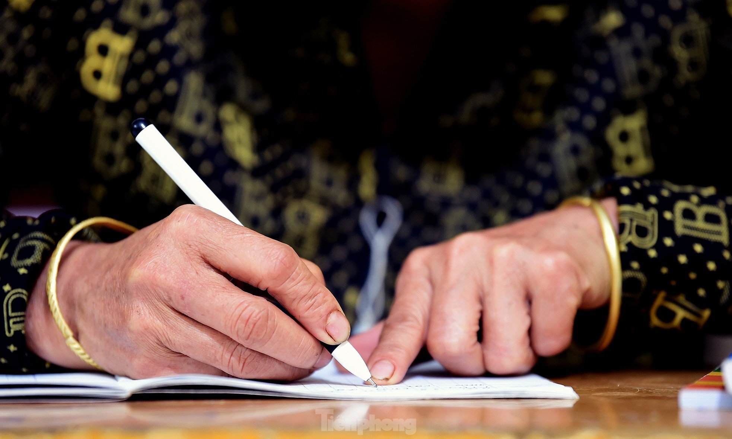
In real life, the white ballpoint pen is about 13.4 centimetres long.
By my estimate, the white ballpoint pen is 27.8 centimetres from the camera.
From the lined notebook page at (358, 391) to the white ballpoint pen at (218, 208) it is 8.7 centimetres.
